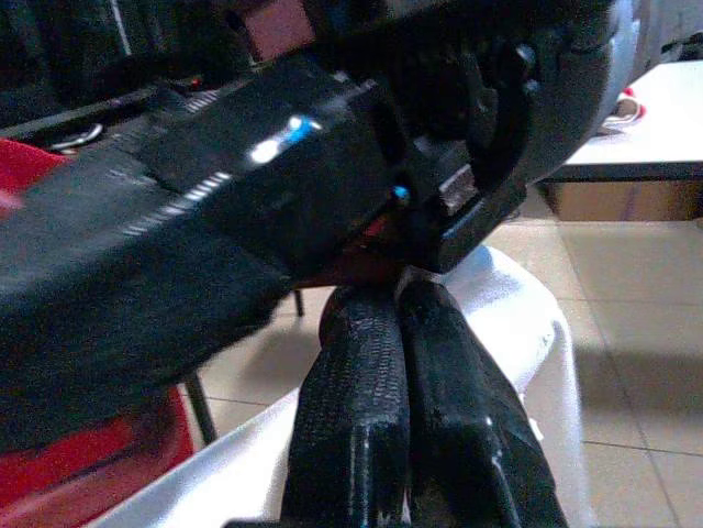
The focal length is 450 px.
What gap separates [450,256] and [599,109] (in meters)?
0.049

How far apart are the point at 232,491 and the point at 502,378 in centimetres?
6.2

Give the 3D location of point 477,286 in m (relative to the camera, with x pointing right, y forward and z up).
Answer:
(0.031, 0.114, -0.005)

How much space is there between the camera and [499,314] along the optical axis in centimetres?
11.6

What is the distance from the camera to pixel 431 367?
6.5 cm

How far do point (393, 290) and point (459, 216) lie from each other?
20mm

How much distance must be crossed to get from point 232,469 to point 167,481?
0.016 meters

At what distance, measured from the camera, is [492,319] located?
0.114 meters

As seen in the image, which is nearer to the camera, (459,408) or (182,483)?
(459,408)

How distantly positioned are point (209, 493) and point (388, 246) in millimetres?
64

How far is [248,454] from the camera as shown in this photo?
0.312 feet

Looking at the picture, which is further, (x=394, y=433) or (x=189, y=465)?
(x=189, y=465)

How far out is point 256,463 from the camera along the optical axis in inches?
3.63

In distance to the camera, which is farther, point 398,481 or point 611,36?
point 611,36

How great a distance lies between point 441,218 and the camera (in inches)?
3.39

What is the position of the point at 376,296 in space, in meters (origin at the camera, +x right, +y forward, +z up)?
(0.003, 0.078, -0.005)

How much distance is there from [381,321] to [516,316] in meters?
0.062

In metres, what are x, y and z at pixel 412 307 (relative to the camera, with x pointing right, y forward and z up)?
(0.009, 0.077, -0.007)

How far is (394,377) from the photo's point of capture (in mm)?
63

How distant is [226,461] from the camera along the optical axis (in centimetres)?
9.7

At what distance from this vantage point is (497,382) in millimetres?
64
